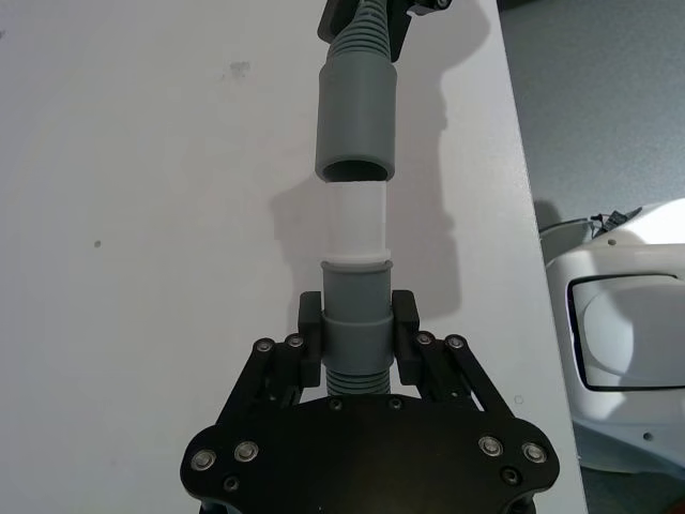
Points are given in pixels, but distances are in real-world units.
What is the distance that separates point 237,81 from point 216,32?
0.204 ft

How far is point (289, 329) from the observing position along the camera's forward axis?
0.26 meters

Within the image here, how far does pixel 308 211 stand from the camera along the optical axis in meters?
0.29

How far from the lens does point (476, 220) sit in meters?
0.28

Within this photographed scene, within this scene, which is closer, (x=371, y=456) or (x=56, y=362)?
(x=371, y=456)

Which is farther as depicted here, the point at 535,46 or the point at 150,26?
the point at 535,46

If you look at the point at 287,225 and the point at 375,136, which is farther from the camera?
the point at 287,225

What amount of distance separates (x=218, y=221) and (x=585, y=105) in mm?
801

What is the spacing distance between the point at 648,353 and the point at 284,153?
1.614 feet

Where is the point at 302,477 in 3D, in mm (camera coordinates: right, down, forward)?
(-9, 49, 94)

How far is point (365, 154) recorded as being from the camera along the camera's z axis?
0.15 meters

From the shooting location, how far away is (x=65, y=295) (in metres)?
0.29

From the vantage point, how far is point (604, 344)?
521mm

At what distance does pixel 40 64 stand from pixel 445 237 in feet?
1.25

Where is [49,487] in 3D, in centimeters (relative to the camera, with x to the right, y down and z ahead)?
(-17.0, 13.3, 24.3)

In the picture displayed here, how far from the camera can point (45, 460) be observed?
9.77 inches

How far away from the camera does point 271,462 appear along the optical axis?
9.8 cm
